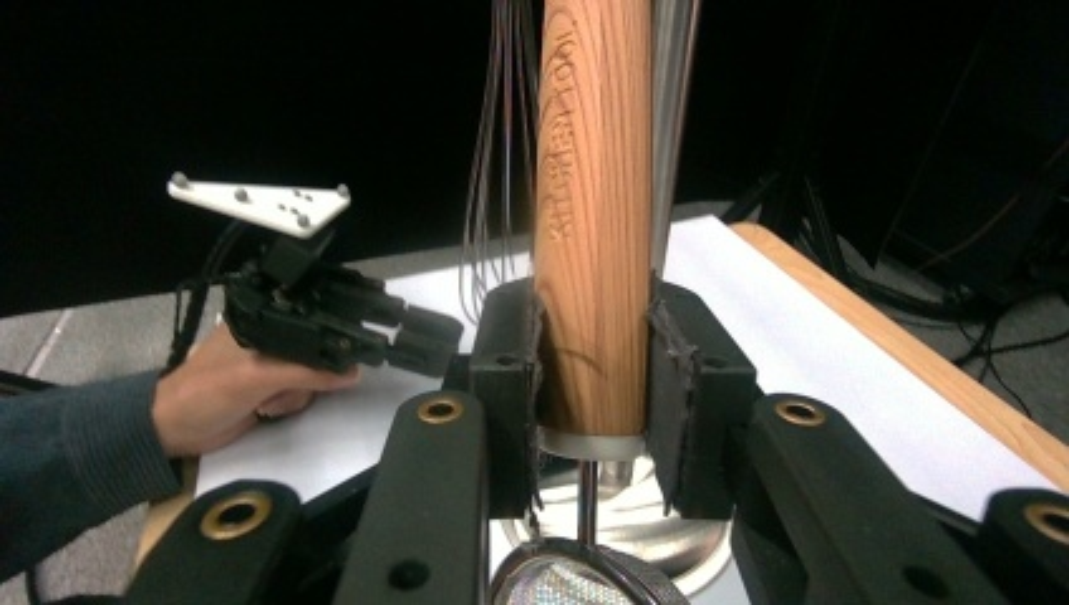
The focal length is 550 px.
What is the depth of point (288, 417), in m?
0.383
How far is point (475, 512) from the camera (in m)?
0.056
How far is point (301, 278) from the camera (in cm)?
31.6
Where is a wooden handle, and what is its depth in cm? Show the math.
Pixel: (596, 119)
Opposite edges: (538, 218), (649, 218)
Size in the image = 649 - 538 = 111 px
Actual size: about 2.0 cm
Distance = focal length * actual size / size in the image = 550 * 2.0 / 111 = 9.9 cm
